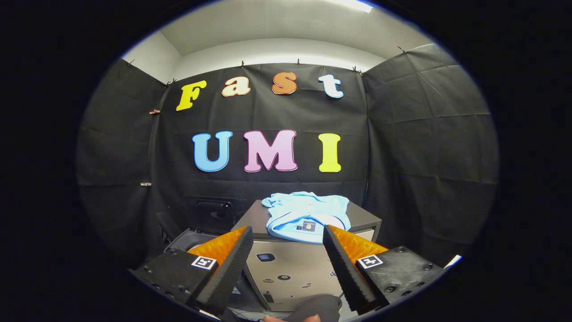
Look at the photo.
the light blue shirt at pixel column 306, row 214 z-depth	36.8 centimeters.
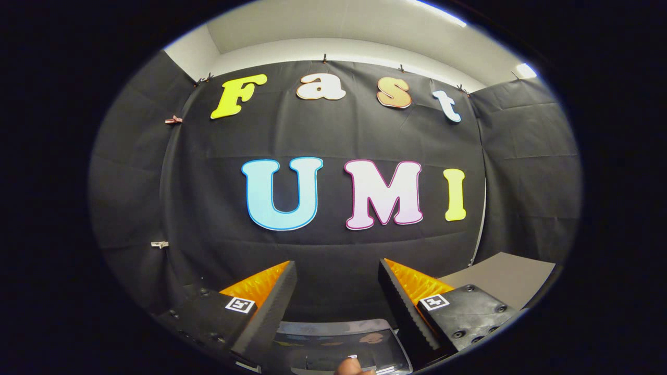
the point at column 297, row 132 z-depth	66.4 centimeters.
